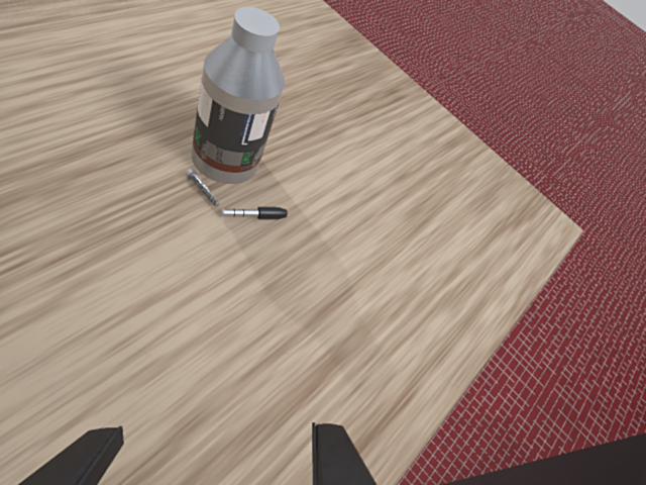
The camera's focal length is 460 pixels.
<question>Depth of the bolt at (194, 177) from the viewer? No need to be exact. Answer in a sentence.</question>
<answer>It's about 0.38 metres away.</answer>
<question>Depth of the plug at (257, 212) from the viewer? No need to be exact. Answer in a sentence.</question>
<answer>It's about 0.38 metres away.</answer>
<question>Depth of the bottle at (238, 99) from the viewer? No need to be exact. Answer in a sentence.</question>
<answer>It's about 0.32 metres away.</answer>
